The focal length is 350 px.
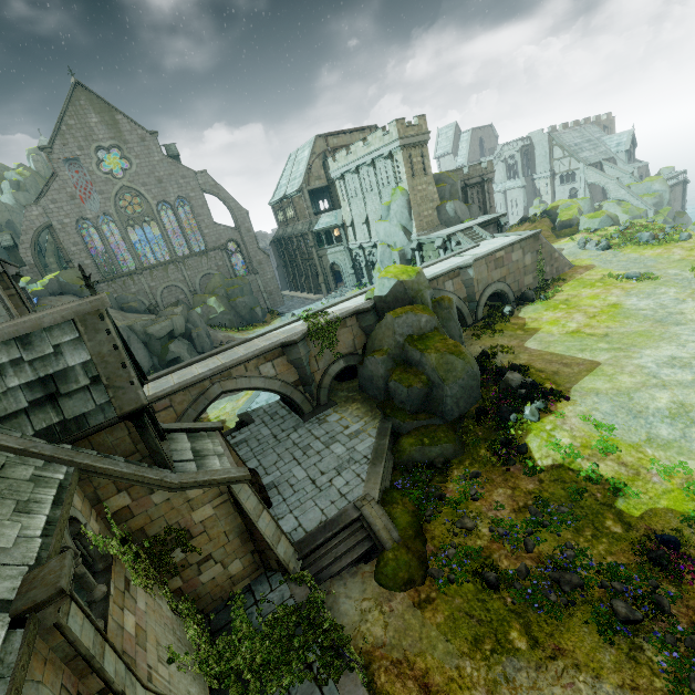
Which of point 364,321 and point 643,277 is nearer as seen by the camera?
point 364,321

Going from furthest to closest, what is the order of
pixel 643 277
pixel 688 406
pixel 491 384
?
pixel 643 277, pixel 491 384, pixel 688 406

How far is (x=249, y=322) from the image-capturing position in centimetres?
4792

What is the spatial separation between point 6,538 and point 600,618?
13847 millimetres

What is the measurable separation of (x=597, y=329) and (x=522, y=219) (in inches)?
1423

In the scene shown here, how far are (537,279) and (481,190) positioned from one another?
18653 millimetres

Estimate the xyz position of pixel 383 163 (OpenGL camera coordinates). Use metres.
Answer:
(3.76, 19.26, -36.83)

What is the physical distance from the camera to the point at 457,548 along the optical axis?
12.5 m

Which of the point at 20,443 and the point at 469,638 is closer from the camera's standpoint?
the point at 20,443

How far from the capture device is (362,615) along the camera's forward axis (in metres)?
11.3

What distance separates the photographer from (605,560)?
10983 millimetres

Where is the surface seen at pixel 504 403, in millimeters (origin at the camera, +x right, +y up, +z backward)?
(7671, -2724, -17362)

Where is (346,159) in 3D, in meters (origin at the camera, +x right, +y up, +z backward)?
(-0.06, 22.03, -41.38)

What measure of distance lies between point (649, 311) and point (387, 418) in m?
18.0

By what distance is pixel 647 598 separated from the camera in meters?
9.71

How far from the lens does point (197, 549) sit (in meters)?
10.9

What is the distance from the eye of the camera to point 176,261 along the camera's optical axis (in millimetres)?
45769

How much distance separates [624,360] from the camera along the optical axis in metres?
18.1

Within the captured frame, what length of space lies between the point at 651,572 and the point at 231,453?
14846 millimetres

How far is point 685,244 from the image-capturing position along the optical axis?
30.8 metres

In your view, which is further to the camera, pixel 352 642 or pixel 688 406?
pixel 688 406

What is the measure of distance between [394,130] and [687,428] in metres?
32.2

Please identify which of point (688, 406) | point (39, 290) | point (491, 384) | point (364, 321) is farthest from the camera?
point (39, 290)
